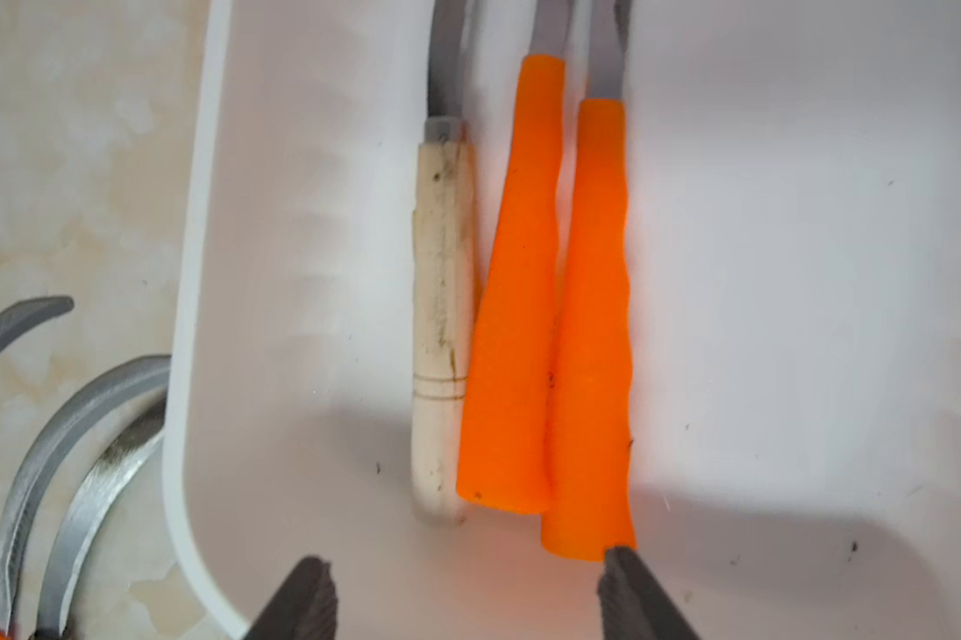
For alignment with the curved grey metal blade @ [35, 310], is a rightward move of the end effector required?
no

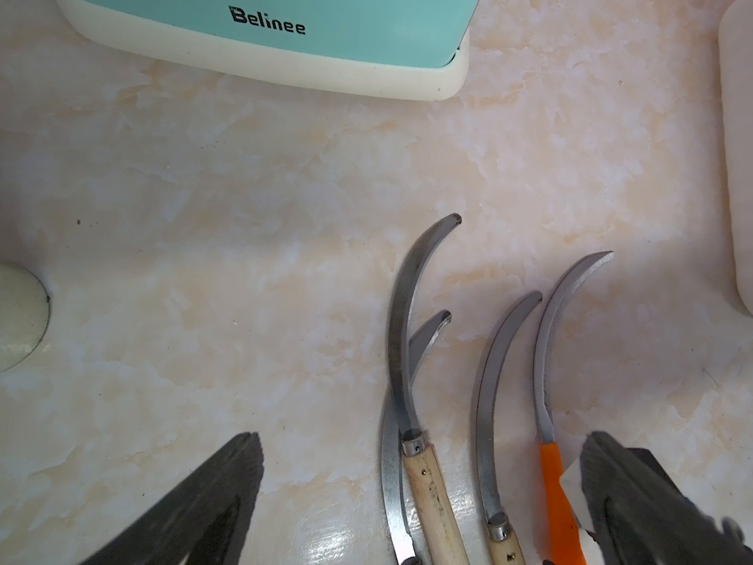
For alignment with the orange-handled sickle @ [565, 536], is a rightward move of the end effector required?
yes

